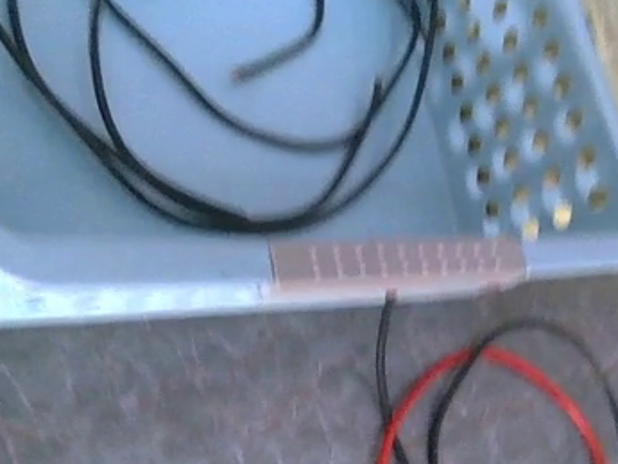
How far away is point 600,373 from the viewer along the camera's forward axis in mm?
315

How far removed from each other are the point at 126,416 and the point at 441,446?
119 mm

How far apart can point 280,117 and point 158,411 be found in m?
0.123

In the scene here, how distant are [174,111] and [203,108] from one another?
0.038 feet

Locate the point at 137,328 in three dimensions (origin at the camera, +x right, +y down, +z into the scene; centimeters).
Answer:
(-5.5, 3.1, 22.3)

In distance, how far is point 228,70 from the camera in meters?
0.275

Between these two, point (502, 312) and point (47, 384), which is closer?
point (47, 384)

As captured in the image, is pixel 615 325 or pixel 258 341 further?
pixel 615 325

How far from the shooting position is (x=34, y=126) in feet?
0.749

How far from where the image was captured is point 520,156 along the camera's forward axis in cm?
27.2

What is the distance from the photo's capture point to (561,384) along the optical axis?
0.987 ft

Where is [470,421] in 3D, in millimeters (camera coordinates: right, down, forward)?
(63, 74, 271)

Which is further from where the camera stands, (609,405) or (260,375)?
(609,405)

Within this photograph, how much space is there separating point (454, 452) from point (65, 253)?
7.09 inches

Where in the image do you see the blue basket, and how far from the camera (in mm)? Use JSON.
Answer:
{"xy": [396, 266], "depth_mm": 173}

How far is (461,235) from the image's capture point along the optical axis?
29.7cm

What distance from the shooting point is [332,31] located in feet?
1.014

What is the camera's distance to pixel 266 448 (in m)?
0.228
